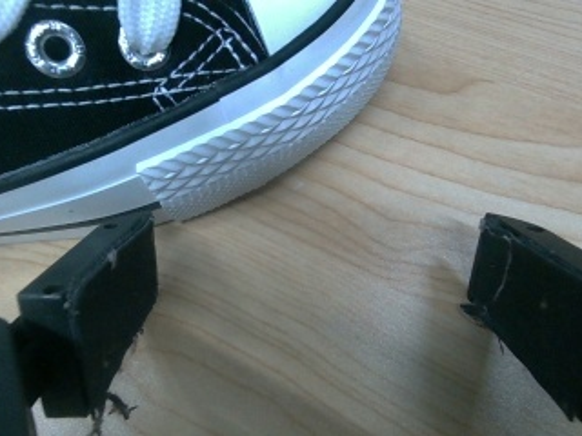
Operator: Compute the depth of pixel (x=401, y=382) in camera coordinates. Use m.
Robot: About 0.094 m.
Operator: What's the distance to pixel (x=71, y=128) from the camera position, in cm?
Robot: The depth is 7.8 cm.
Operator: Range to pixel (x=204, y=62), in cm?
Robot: Pixel (x=204, y=62) sits about 8.1 cm away.
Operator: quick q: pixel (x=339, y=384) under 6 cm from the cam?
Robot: no
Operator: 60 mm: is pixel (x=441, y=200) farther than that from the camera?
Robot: yes
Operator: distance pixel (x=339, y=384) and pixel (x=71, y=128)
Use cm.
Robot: About 8.1 cm apart.
